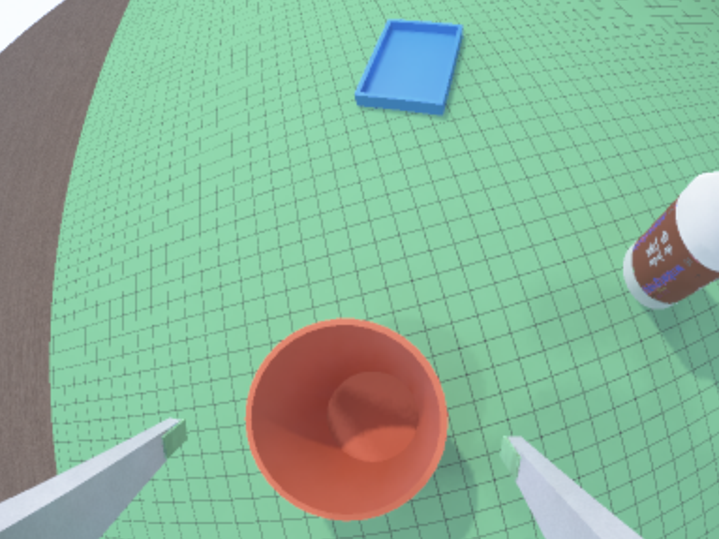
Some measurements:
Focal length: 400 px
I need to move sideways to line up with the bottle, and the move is 17.3 centimetres right.
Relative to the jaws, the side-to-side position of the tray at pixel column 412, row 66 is 4.4 centimetres right.
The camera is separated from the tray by 33.5 centimetres.
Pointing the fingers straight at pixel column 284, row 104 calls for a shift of 7.4 centimetres left and 20.3 centimetres up.
